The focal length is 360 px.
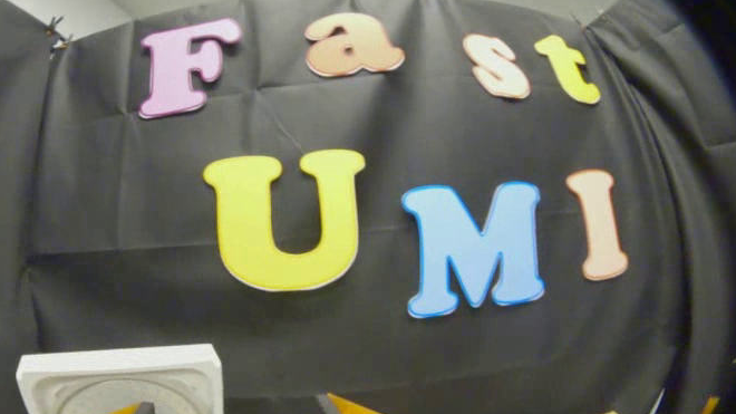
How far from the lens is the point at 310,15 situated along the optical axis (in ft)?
3.003

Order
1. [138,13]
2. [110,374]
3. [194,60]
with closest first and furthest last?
[110,374] < [194,60] < [138,13]

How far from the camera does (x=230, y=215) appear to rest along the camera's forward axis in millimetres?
752

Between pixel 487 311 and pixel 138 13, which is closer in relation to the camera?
pixel 487 311

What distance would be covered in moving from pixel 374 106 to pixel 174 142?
0.509 meters

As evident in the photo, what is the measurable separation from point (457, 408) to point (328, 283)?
502mm

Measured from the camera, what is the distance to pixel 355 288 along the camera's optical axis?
772 millimetres

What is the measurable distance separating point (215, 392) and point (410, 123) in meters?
0.776

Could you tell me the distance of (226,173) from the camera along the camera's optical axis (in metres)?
0.770

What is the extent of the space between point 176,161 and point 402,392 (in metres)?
0.835

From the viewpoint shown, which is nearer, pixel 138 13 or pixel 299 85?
pixel 299 85

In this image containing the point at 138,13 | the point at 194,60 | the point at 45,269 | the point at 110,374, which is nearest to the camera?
the point at 110,374

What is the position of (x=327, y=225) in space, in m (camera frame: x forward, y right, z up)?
(0.785, -0.090, -0.048)

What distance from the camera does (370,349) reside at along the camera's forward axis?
2.463 feet

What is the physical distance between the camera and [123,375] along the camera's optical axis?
0.948ft

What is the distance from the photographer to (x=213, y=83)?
32.59 inches

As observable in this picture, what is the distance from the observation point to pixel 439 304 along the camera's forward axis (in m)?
0.791

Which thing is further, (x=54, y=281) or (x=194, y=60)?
(x=194, y=60)

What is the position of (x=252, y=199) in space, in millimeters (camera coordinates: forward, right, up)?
(769, -257, 22)

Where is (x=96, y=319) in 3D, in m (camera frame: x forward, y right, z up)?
(0.631, -0.636, -0.310)

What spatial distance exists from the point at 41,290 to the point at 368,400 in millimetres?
903

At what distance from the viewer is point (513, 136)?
0.915 meters

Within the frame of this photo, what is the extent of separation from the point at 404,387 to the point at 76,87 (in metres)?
1.307
